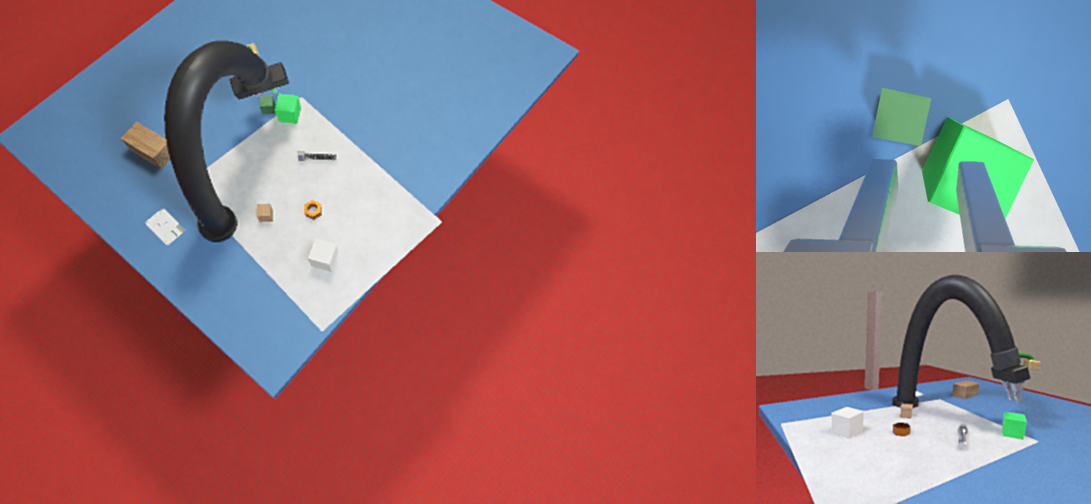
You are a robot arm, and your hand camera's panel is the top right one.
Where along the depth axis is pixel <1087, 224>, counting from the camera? approximately 0.196 meters
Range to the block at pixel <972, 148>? approximately 0.121 meters
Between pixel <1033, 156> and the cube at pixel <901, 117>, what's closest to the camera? the cube at pixel <901, 117>
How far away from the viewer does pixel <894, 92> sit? approximately 0.129 meters
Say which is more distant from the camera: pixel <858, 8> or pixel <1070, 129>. pixel <1070, 129>
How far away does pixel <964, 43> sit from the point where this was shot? approximately 0.159 meters
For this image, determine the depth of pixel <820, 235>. approximately 0.175 meters
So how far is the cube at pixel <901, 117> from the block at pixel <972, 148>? approximately 0.049 meters
